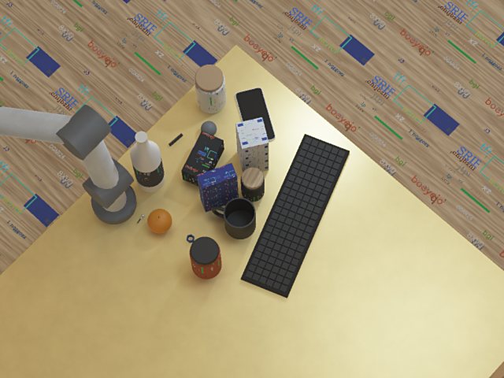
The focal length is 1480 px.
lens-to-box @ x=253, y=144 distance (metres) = 3.71
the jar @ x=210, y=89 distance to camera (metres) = 3.81
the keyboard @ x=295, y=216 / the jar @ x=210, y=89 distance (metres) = 0.40
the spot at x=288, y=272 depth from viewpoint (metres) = 3.79
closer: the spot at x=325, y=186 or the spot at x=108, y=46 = spot at x=325, y=186
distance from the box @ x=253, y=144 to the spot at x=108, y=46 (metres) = 1.25
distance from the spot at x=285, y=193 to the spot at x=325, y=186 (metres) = 0.11
